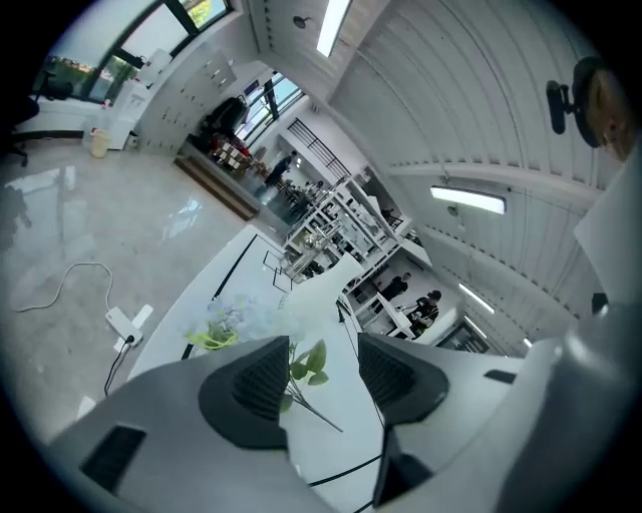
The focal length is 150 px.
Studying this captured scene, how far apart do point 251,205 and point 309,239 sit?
2.871 m

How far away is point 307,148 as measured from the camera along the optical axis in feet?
18.421

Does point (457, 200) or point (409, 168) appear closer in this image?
point (457, 200)

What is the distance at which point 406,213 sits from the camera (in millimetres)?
3538

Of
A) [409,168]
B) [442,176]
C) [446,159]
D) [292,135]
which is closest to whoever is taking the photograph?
[446,159]

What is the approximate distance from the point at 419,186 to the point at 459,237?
1424 mm

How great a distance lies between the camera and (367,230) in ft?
9.951

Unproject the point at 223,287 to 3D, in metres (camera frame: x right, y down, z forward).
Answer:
(-0.196, 0.054, 0.262)

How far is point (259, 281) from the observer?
36.4 cm

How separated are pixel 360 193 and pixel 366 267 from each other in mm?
1845

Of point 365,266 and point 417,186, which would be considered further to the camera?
point 365,266

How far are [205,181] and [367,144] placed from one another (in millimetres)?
3188

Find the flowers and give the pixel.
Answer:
(228, 323)

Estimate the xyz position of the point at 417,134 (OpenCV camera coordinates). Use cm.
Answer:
(135.9, -181.1, 160.7)

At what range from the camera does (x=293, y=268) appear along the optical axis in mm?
517

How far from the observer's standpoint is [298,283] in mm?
508

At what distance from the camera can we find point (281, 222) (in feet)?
10.362

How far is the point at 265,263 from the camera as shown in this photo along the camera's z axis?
447 millimetres
